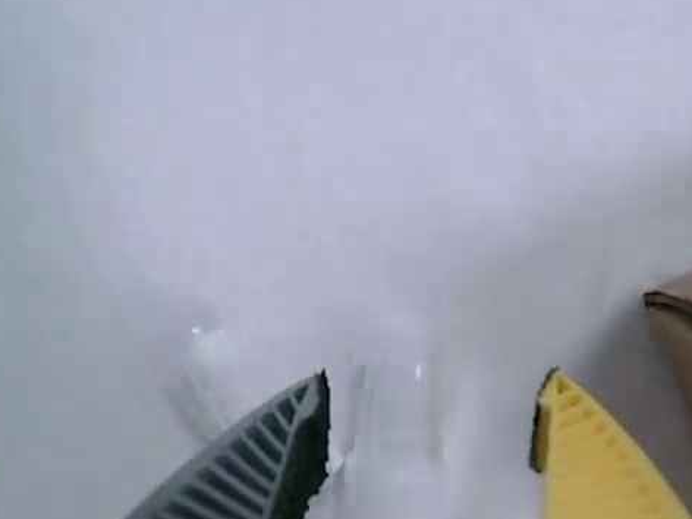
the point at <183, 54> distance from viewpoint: 167mm.
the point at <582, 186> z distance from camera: 147mm.
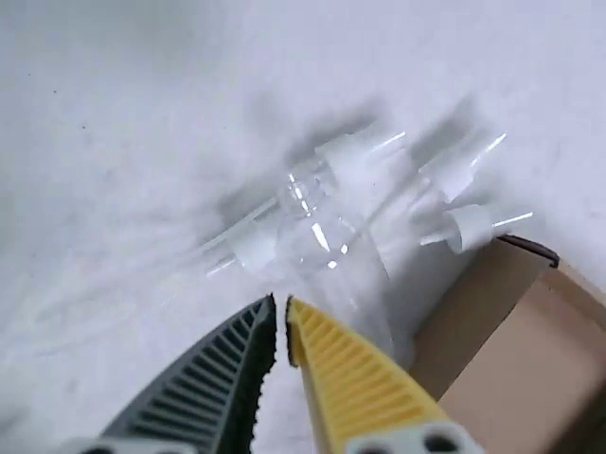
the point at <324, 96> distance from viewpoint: 219mm.
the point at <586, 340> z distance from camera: 279mm.
